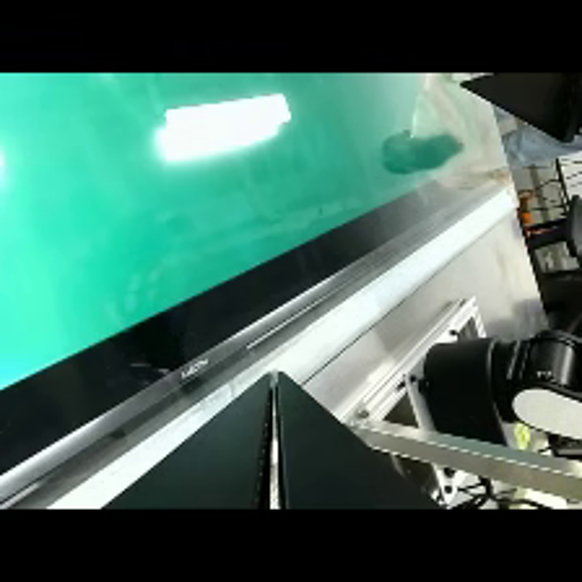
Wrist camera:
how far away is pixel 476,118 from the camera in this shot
Approximately 102.1 cm.
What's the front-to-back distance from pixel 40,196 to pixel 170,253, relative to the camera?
Approximately 7.8 cm.
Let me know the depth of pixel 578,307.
Approximately 180.1 cm.
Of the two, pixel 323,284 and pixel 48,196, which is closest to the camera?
Pixel 48,196.
